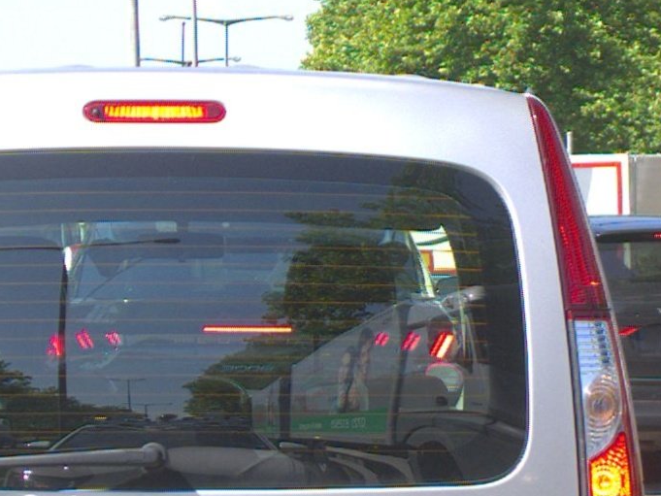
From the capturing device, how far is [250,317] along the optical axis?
538cm

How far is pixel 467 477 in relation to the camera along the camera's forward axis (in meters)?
5.44

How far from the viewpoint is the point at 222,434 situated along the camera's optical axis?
528 cm

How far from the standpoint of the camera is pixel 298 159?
5410 mm

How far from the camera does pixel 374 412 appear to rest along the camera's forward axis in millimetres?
6328

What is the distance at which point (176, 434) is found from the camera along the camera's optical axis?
5.33 metres

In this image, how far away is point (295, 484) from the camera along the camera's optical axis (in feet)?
17.3

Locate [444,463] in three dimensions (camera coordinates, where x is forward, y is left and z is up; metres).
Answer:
(5.34, -0.18, -0.34)

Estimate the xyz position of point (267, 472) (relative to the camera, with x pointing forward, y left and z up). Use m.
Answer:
(5.25, 0.10, -0.35)

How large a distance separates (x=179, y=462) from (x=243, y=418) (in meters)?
0.47

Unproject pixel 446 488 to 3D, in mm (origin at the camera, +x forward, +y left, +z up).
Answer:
(5394, -186, -388)

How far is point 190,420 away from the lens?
234 inches

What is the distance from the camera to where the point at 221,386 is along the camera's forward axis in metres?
5.29
